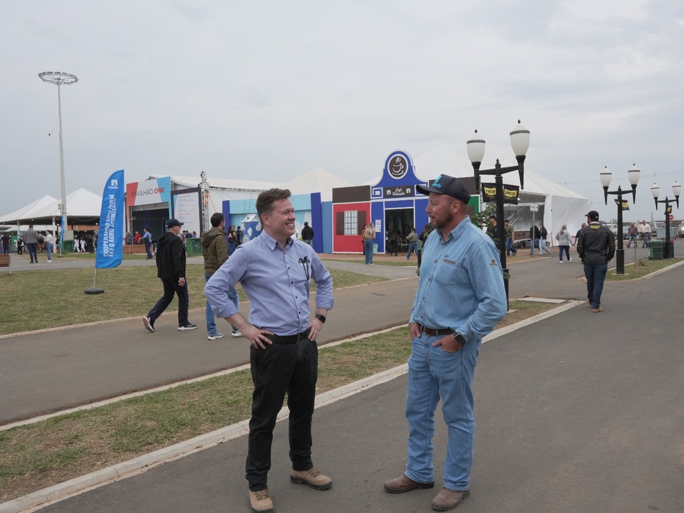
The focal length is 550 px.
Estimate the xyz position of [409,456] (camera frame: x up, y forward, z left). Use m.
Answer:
(-1.26, 3.46, -0.43)

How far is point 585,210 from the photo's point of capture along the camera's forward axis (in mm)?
35875

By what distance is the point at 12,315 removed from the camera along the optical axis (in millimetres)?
10294

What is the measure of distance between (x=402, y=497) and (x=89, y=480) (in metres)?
2.04

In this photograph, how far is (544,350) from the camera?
706 centimetres

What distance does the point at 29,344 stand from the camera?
8.05 metres

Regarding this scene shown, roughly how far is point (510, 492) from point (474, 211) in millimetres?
18934

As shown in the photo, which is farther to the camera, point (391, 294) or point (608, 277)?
point (608, 277)

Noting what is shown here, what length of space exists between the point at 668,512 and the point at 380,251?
27.1m

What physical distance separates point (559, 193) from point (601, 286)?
24.3 metres

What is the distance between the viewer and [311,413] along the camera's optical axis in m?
3.54

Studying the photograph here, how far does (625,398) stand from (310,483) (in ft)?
10.6

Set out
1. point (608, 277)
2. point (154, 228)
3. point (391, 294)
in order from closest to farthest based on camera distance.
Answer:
point (391, 294) < point (608, 277) < point (154, 228)

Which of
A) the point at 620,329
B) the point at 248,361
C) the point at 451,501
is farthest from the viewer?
the point at 620,329

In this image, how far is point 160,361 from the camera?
6932 millimetres

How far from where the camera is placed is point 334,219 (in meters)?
31.1

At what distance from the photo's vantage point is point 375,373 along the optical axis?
605 cm

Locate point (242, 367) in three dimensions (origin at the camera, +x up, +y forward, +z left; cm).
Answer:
(-133, 663, 119)

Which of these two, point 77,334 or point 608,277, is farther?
point 608,277

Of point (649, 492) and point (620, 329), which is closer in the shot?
point (649, 492)

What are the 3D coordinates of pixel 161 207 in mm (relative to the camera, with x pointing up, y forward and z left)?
(3736, 42130, 13713)

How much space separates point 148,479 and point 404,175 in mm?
25583

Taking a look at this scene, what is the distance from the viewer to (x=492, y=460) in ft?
12.6
